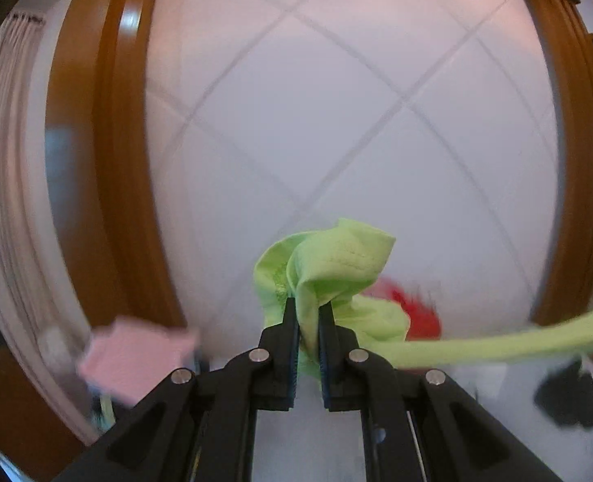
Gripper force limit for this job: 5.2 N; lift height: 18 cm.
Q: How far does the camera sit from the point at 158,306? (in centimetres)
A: 71.6cm
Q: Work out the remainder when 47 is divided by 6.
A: 5
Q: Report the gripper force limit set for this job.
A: 5.2 N
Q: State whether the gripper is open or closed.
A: Nearly closed, pinching something
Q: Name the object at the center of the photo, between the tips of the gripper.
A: It is a light green cloth, bunched up and with a long strip trailing off to the right.
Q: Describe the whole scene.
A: A black two-fingered gripper holds up a light green cloth in front of a large white panel with a diamond pattern and a curved brown wooden frame. Blurry pink and red items sit behind it, with a dark item at the right edge and a pale curtain at the left.
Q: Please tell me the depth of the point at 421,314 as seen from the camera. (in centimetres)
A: 49.2cm
